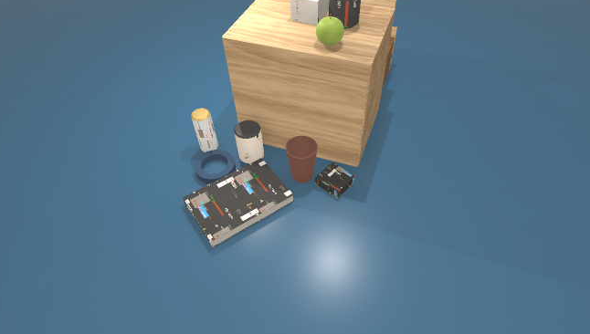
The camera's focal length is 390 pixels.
<question>What is the depth value of the box @ (334, 180)?</question>
<answer>105.2 centimeters</answer>
<question>What is the depth value of the book @ (237, 201)?</question>
<answer>101.8 centimeters</answer>
<question>What is the depth value of the point at (364, 6)?</question>
<answer>104.3 centimeters</answer>
<question>What is the depth value of the point at (356, 15)?</question>
<answer>95.2 centimeters</answer>
<question>What is the depth value of the point at (399, 71)?</question>
<answer>142.1 centimeters</answer>
<question>What is the depth value of the cup @ (301, 150)?</question>
<answer>107.9 centimeters</answer>
